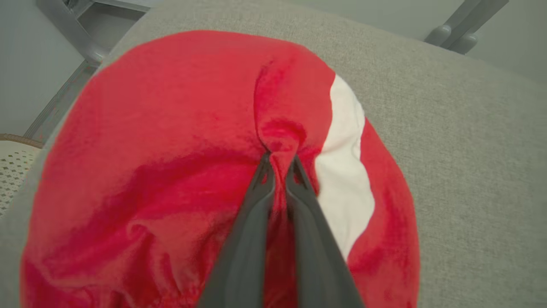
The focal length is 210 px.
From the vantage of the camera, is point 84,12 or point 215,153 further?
point 84,12

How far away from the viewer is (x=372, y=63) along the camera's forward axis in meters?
0.20

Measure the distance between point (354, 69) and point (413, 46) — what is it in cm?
9.5

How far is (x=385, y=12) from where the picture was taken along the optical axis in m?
0.46

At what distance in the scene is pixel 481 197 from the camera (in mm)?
152

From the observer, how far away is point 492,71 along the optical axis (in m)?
0.22

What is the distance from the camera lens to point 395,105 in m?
0.18

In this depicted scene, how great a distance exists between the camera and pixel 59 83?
455 millimetres

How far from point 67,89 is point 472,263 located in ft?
2.48

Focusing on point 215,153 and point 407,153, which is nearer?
point 215,153

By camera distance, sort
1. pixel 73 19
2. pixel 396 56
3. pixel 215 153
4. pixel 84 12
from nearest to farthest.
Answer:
pixel 215 153 < pixel 396 56 < pixel 73 19 < pixel 84 12

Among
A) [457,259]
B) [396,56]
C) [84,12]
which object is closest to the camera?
[457,259]

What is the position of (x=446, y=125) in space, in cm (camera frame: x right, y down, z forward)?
(14.9, -1.8, 17.5)

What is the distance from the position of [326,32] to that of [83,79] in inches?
24.58

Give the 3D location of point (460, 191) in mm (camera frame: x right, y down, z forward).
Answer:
(140, 34, 152)

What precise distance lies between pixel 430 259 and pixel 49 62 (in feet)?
2.30

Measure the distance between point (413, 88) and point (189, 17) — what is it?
0.768ft

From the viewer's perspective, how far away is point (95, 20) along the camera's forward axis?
2.127ft

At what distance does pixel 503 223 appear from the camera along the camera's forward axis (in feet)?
0.48

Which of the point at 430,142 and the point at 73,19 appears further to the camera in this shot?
the point at 73,19

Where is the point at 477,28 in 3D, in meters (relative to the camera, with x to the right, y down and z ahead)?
(0.452, -0.262, 0.436)

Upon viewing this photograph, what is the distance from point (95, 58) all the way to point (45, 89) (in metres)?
0.13

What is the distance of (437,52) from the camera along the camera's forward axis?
22.5 cm
